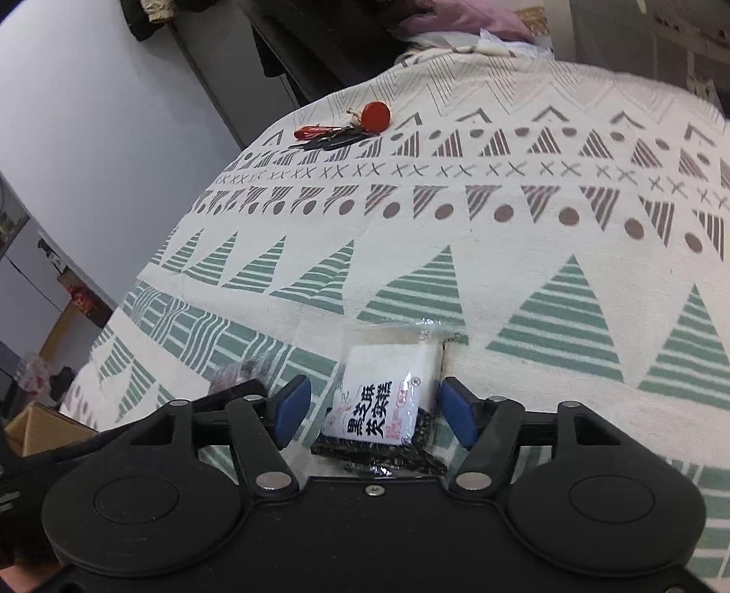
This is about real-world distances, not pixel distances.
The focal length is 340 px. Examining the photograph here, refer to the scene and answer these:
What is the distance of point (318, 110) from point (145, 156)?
103.8 centimetres

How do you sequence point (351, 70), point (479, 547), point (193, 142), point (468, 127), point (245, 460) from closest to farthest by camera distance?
point (479, 547), point (245, 460), point (468, 127), point (351, 70), point (193, 142)

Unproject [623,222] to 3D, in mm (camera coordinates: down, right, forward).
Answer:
(-49, 156, 168)

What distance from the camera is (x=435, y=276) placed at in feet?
0.666

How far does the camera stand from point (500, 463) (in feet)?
0.202

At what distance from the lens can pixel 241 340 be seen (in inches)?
9.46

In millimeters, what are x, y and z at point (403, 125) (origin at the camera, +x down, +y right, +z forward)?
(-204, 34, 361)

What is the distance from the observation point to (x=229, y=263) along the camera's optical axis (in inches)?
12.44

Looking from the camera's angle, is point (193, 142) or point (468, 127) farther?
point (193, 142)

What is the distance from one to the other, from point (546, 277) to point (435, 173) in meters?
0.147

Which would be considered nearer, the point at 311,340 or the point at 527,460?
the point at 527,460

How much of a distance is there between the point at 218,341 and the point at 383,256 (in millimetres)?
147

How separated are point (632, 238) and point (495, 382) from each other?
125mm

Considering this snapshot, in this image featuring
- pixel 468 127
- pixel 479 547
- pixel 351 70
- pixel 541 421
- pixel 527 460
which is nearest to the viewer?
pixel 479 547

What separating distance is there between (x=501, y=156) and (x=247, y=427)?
0.272 meters

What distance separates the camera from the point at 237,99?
116.8cm

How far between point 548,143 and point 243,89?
1.310 m

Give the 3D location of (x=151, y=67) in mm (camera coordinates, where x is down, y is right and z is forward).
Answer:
(-944, -901, 907)

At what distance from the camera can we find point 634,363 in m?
0.123

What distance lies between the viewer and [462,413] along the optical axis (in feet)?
0.342

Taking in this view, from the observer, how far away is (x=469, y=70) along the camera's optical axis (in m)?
0.355

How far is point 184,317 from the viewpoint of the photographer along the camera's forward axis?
290 millimetres

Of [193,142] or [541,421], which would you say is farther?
[193,142]
